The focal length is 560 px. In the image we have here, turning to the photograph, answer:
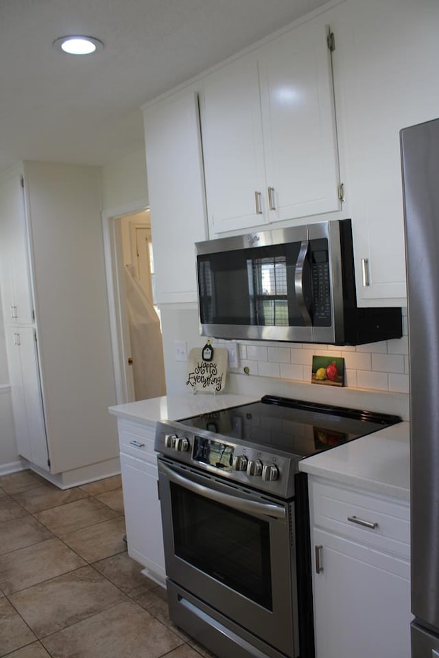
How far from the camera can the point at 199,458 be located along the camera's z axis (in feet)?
7.35

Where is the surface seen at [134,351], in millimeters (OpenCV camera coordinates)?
(-713, 188, 4688)

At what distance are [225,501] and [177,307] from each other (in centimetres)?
114

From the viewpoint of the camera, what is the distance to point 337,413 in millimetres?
2412

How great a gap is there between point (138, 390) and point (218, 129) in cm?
273

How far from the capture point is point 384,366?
2.29m

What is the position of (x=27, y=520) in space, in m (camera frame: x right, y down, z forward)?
(-1.31, 1.31, 3.79)

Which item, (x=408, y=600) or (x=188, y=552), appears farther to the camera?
(x=188, y=552)

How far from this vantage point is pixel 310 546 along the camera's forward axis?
6.25ft

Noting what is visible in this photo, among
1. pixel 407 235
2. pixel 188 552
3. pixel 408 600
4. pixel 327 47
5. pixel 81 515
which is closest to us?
pixel 407 235

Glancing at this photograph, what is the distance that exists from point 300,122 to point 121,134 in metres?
1.66

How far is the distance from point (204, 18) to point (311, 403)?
1647 millimetres

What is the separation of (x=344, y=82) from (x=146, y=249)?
134 inches

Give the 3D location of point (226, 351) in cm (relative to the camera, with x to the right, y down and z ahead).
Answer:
(4, 12, 304)

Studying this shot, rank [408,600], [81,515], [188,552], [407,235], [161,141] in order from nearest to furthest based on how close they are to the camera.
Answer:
[407,235]
[408,600]
[188,552]
[161,141]
[81,515]

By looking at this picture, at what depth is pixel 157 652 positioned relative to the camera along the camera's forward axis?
234cm

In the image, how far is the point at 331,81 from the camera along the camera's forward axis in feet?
6.59

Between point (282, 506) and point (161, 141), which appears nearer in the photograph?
point (282, 506)

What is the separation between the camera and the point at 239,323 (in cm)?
246

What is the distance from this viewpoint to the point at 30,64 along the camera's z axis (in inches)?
90.7

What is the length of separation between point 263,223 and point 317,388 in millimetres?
796

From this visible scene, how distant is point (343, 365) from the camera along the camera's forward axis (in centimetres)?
245

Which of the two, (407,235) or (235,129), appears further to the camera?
(235,129)
